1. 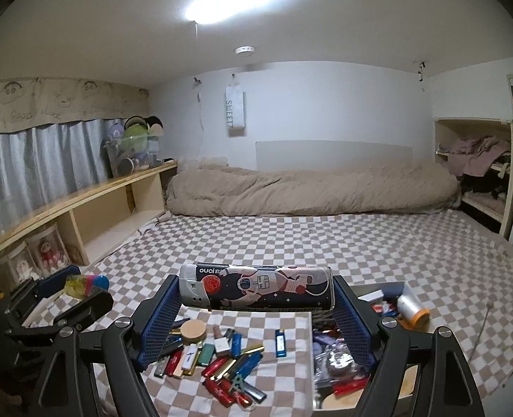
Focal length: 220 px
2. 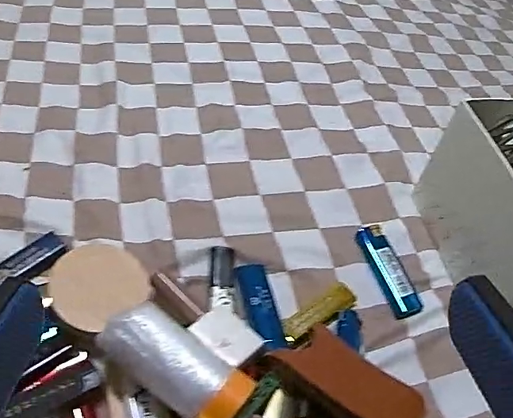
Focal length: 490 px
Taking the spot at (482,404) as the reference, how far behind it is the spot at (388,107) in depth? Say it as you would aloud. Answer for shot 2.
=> twenty-one centimetres
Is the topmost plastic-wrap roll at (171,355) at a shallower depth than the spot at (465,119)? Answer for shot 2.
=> yep
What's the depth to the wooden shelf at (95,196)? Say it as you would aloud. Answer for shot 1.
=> seventy-five centimetres
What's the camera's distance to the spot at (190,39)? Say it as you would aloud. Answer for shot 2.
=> fifty-three centimetres
